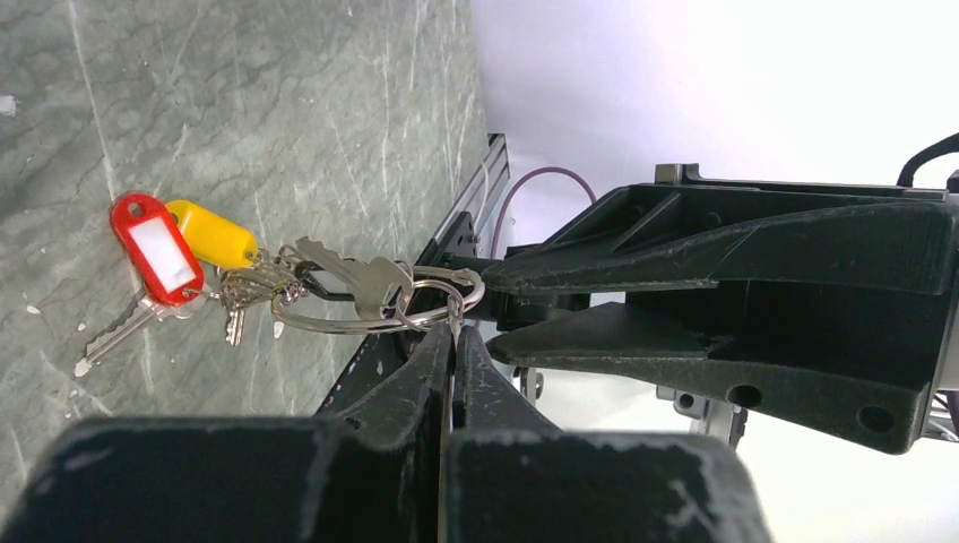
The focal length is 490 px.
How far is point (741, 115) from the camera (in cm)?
58.4
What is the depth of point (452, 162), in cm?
52.8
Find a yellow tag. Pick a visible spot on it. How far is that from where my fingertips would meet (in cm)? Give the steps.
Where the fingertips would meet: pixel (458, 332), depth ≈ 14.9 cm
Yellow tag: pixel (215, 234), depth ≈ 21.9 cm
Ahead = object depth - fingertip depth = 21.9 - 14.9 = 7.0 cm
Right of the fingertips ≈ -11.2 cm
Down from the fingertips ≈ -3.5 cm
Straight-line distance = √(ahead² + right² + down²) = √(7.0² + (-11.2)² + (-3.5)²) = 13.7 cm
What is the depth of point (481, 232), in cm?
62.3
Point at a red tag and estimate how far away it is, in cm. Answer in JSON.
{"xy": [158, 249], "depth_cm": 19.8}
